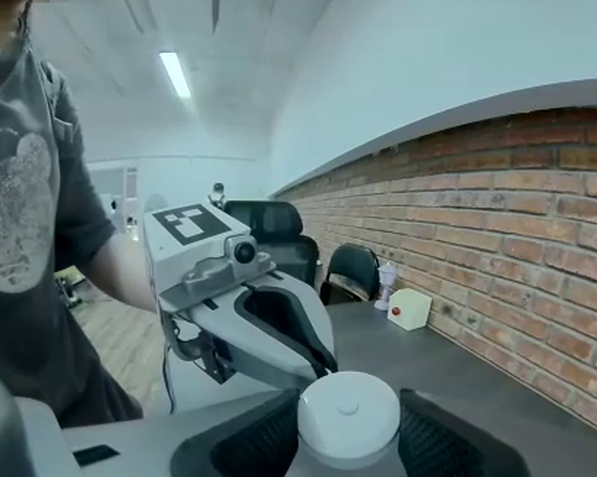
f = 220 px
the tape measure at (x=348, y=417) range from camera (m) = 0.078
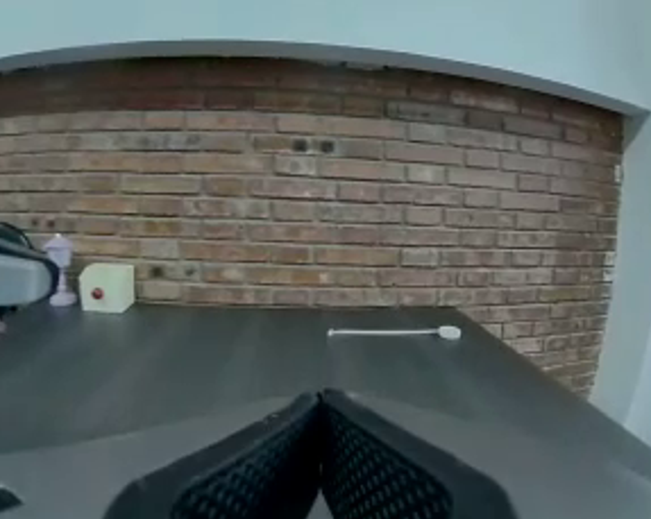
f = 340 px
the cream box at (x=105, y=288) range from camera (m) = 0.801
